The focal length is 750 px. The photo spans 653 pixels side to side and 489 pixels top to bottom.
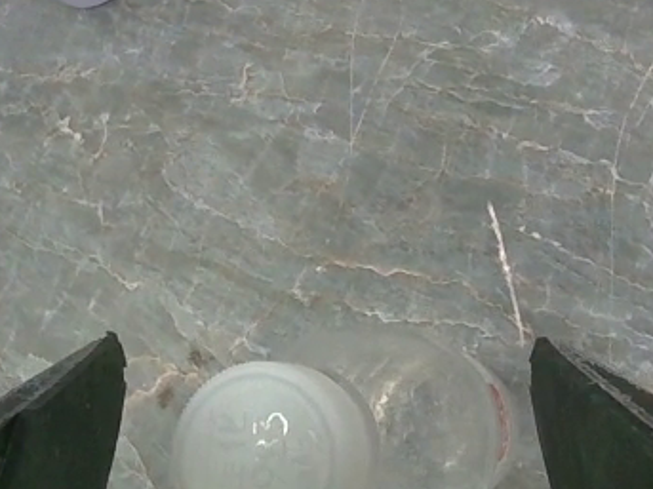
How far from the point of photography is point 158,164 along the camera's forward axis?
1.327 ft

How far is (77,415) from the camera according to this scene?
12.2 cm

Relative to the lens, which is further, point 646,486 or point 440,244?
point 440,244

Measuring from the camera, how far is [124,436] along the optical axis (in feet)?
1.22

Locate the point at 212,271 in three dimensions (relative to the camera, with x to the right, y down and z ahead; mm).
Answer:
(-58, 14, 381)

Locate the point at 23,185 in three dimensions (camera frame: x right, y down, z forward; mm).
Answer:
(-173, -34, 427)

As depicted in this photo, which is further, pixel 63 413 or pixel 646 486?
pixel 63 413

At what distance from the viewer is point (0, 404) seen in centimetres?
10.9

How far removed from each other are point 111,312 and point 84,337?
19mm

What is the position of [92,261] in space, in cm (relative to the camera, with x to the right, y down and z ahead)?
(-12.6, 0.9, 40.2)

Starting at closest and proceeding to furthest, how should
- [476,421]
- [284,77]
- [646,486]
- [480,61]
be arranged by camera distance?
1. [646,486]
2. [476,421]
3. [480,61]
4. [284,77]

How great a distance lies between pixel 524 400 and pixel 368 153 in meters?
0.14

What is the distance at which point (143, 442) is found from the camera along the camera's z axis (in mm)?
369

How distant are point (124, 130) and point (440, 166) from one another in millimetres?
178

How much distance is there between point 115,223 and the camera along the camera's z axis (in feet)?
1.32

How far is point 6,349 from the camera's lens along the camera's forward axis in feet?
1.32

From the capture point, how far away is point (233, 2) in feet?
1.36

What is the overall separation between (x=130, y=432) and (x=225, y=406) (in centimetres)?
26.8

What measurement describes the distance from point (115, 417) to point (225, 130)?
0.27m

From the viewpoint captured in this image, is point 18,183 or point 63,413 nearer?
point 63,413

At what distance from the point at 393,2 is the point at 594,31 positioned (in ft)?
0.34

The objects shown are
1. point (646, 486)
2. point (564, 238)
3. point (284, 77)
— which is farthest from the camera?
point (284, 77)

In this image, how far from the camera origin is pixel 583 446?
0.12 meters
